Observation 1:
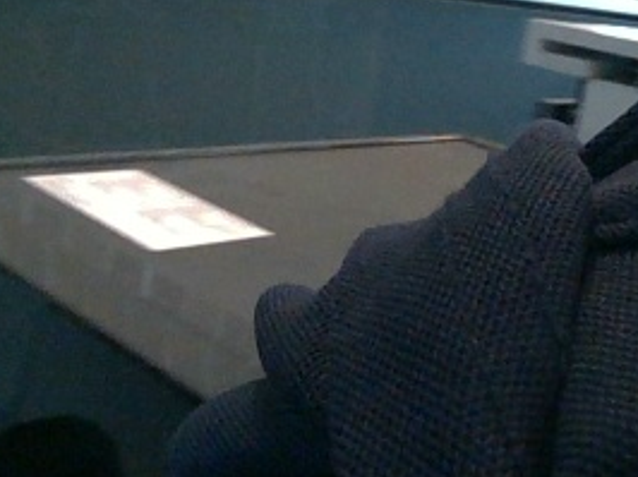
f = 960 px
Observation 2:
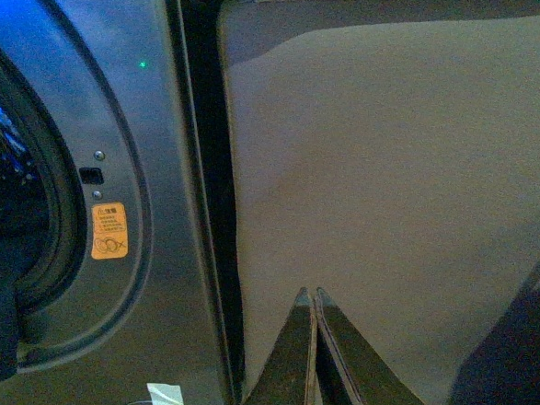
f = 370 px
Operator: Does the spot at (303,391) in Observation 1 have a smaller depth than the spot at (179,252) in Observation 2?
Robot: Yes
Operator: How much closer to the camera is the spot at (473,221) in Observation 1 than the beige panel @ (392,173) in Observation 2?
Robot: 9.2 inches
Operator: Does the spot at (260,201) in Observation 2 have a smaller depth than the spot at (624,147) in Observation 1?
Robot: No
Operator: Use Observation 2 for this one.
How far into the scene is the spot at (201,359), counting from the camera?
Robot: 16.8 inches
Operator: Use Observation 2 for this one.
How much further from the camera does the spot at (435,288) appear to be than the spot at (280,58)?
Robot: 4.0 inches
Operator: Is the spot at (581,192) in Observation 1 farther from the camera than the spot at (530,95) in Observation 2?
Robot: No
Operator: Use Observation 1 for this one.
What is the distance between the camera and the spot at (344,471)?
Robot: 2.7 inches
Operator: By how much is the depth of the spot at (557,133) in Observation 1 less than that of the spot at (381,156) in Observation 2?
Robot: 8.5 inches
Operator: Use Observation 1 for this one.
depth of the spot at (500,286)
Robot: 2.9 inches
